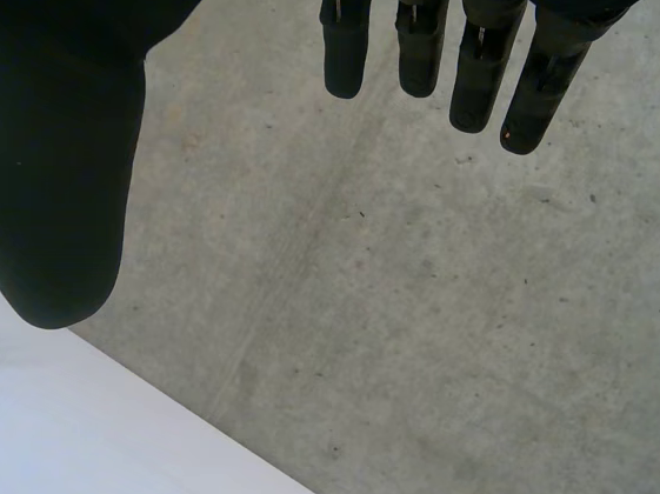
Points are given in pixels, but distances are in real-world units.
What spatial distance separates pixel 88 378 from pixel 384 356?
0.469 m

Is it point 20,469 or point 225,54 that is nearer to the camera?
point 20,469

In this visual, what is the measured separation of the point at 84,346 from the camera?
81.0 centimetres

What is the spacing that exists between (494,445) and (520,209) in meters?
0.349

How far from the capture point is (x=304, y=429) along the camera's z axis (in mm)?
737

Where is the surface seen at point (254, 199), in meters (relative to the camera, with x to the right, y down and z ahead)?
(-0.126, -0.080, 0.782)

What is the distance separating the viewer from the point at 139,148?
837 millimetres

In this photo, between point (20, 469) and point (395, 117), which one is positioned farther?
point (395, 117)

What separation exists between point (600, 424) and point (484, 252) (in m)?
0.290

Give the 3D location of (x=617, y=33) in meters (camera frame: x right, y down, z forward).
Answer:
(0.418, -0.311, 0.676)

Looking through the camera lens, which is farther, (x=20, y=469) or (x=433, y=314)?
(x=433, y=314)

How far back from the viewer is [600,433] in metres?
0.645

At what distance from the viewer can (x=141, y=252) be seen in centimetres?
82.2

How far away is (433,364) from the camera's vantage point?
700 mm

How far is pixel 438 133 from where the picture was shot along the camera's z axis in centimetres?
72.3

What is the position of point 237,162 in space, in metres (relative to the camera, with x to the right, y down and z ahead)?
(-0.158, -0.143, 0.794)

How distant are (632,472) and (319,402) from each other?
453 mm

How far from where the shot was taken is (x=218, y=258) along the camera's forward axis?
78.9 centimetres

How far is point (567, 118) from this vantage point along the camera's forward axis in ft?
2.241

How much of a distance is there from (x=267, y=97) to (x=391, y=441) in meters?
0.594

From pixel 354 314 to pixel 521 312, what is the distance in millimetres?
249
